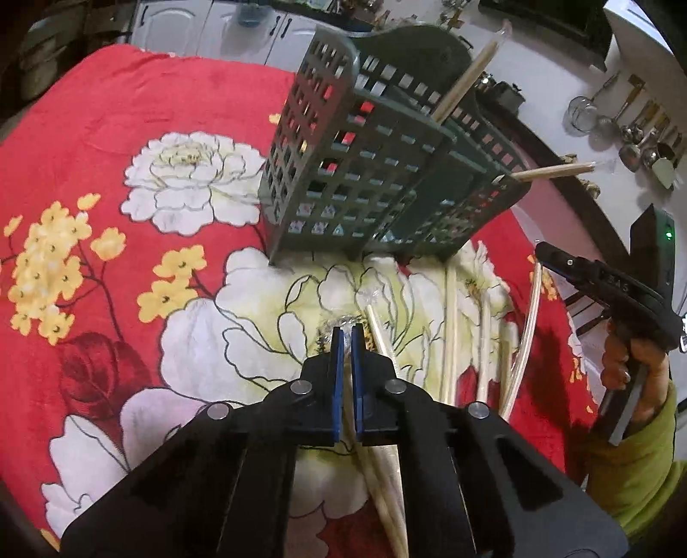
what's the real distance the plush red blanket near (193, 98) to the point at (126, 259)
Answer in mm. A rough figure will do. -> 204 mm.
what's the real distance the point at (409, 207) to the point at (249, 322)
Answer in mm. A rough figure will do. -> 123 mm.
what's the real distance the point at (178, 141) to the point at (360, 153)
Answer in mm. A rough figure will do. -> 154 mm.
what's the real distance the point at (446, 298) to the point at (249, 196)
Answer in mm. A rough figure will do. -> 167 mm.
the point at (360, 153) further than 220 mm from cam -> Nope.
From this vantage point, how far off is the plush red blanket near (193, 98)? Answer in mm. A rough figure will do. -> 200 mm.
